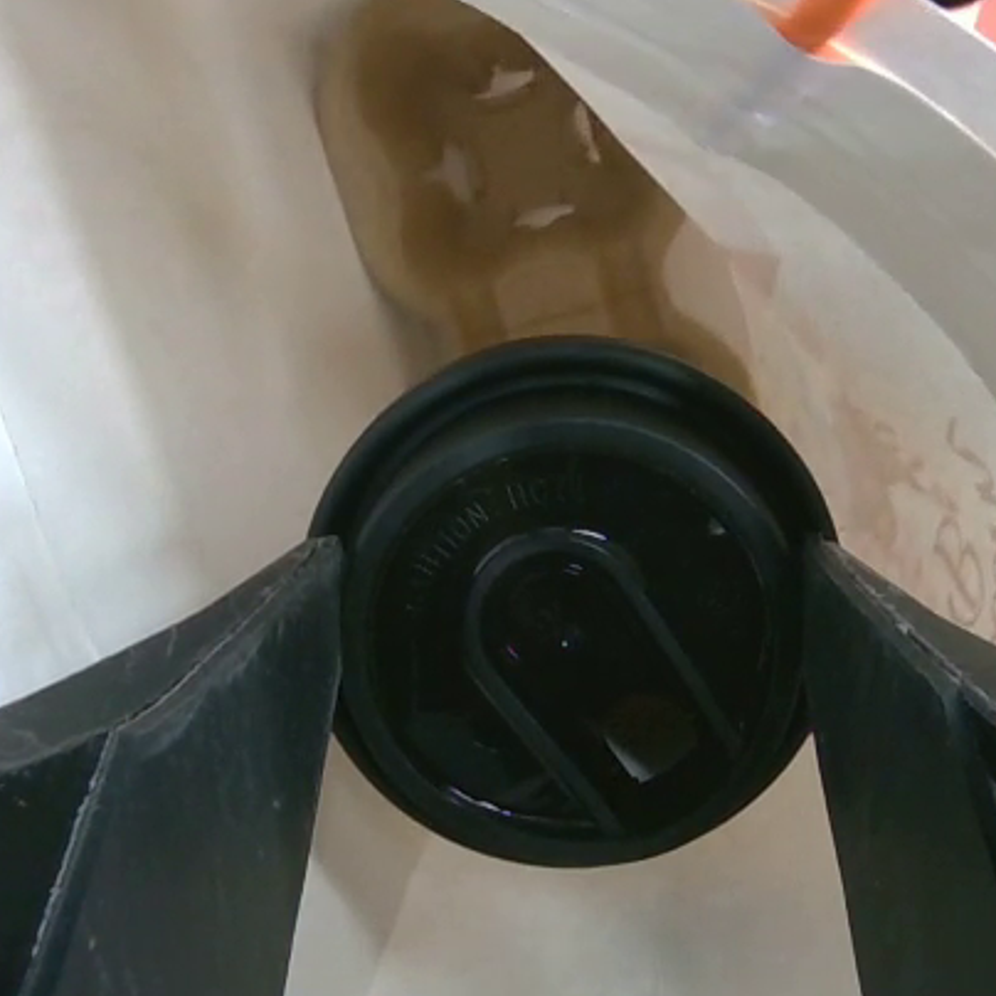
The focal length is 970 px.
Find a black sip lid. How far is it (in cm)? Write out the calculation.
Location: (573, 526)
Endpoints: (527, 862), (598, 342)
Size in the image = sqrt((598 - 527)^2 + (862 - 342)^2) = 525 px
True size: about 8.0 cm
Depth = focal length * true size / size in the image = 970 * 8.0 / 525 = 14.8 cm
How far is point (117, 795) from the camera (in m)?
0.068
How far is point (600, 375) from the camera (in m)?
0.143
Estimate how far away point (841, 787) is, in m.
0.111
